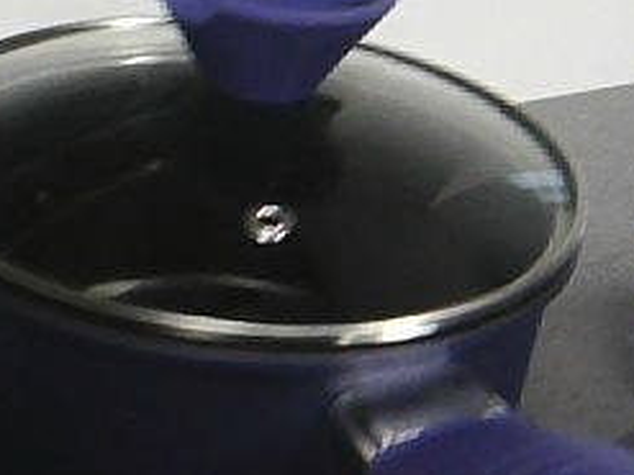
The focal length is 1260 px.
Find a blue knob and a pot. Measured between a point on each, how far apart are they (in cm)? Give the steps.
Blue knob: at (270, 16), depth ≈ 27.4 cm
Pot: at (191, 468), depth ≈ 25.7 cm
Offset in the image plane ≈ 9.6 cm
Depth offset = 27.4 − 25.7 = 1.7 cm
Straight-line distance = √(offset in the image plane² + depth offset²) = √(9.6² + 1.7²) = 9.7 cm
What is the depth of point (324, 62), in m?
0.29
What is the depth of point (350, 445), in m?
0.25
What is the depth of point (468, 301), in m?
0.26
